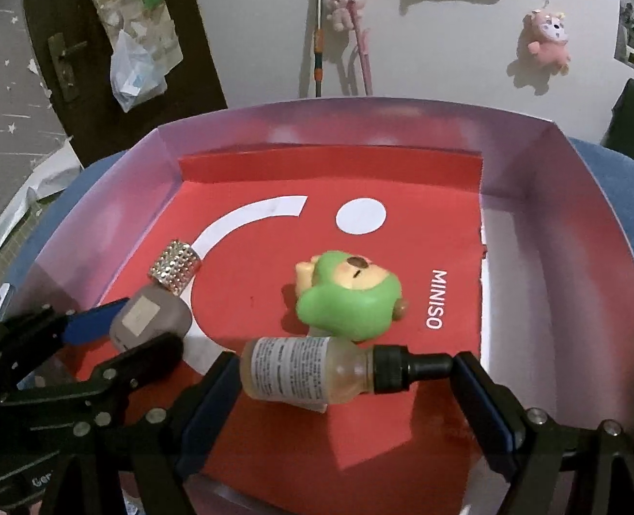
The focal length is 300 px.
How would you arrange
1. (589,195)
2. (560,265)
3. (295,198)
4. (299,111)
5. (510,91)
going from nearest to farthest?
(589,195), (560,265), (299,111), (295,198), (510,91)

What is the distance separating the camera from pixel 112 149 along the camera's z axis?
79.2 cm

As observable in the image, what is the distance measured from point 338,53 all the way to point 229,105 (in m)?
0.647

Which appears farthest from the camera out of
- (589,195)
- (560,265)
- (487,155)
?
(487,155)

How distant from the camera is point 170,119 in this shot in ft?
3.374

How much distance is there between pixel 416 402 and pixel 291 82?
1385 mm

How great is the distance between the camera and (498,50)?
2.481 ft

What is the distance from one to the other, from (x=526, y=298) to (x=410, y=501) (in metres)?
0.118

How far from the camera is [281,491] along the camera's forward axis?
9.5cm

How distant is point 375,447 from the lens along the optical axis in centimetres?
10.1

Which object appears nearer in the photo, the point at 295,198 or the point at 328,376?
the point at 328,376

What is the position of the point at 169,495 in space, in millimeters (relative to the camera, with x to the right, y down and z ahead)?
(-33, 49, 42)

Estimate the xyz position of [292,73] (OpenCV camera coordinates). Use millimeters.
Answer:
(-128, -823, 1144)

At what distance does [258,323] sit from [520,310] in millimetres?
142

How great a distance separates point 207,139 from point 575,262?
26.9cm

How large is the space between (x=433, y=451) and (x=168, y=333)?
139mm

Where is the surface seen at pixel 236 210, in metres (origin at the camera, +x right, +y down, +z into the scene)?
(-0.063, -0.037, 0.222)

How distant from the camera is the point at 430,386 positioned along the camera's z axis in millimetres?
113

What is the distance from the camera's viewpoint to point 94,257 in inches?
7.36

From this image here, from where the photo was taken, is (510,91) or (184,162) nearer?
(184,162)

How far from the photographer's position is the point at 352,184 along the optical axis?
0.684ft

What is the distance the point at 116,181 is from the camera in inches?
7.87

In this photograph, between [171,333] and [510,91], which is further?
[510,91]
